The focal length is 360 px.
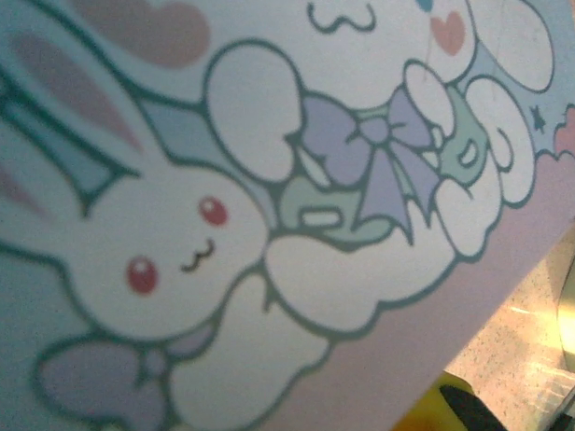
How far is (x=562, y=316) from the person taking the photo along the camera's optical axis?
371 millimetres

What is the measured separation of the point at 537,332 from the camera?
33.8 cm

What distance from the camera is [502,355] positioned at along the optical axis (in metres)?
0.290

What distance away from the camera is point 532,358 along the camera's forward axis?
0.333 meters

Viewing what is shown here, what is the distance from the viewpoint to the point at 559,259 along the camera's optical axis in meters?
0.371

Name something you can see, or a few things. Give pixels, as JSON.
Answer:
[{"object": "tin", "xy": [271, 222]}]

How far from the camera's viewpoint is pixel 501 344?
0.944 feet

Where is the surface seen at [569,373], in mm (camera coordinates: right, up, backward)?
(319, -179, -408)

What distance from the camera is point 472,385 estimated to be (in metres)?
0.260

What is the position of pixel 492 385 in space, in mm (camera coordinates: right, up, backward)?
(159, -132, -279)

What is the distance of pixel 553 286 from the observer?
36.4cm
